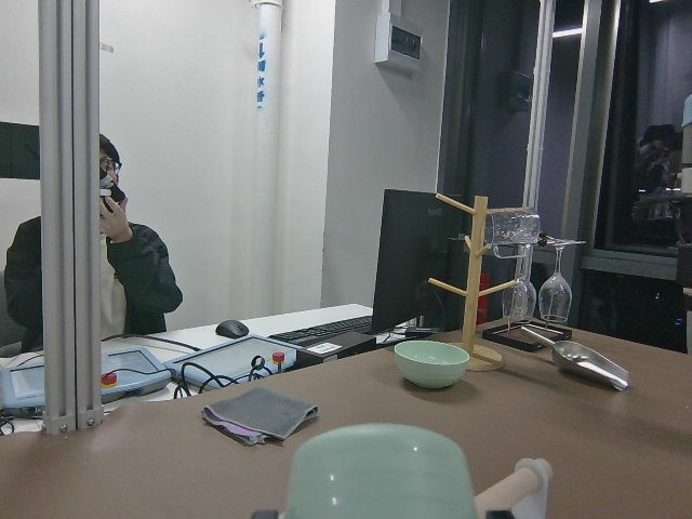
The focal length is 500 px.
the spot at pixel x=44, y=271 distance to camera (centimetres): 62
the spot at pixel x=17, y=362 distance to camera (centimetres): 115
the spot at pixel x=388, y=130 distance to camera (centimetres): 281
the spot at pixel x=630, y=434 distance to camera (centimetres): 74
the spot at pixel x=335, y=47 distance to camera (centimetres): 245
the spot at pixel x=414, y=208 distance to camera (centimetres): 119
